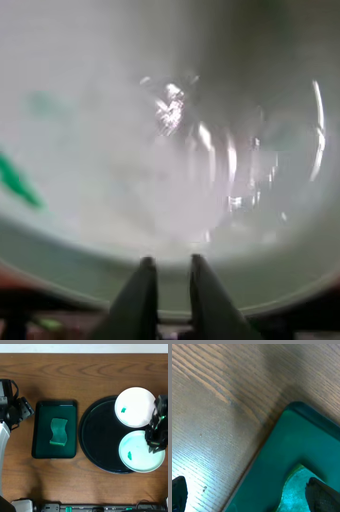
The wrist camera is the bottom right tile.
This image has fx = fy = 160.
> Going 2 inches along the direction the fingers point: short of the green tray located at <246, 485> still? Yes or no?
Yes
